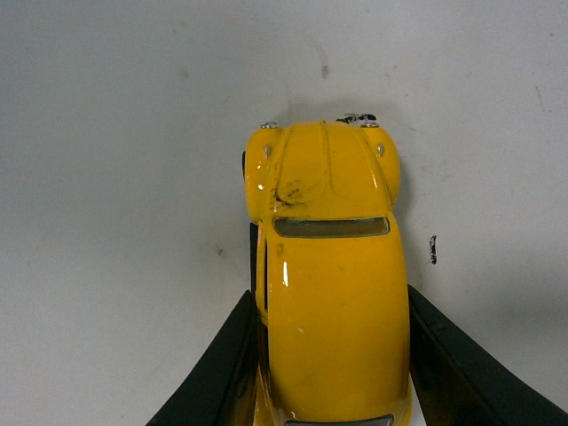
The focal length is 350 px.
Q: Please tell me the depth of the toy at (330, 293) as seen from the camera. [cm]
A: 8.0 centimeters.
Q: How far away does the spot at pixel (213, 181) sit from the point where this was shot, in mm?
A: 120 millimeters.
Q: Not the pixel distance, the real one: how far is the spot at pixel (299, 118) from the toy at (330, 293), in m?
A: 0.068 meters.
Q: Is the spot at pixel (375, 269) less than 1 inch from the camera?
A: No.
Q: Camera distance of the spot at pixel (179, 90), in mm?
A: 125 millimeters.
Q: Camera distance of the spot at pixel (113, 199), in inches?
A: 4.7 inches.
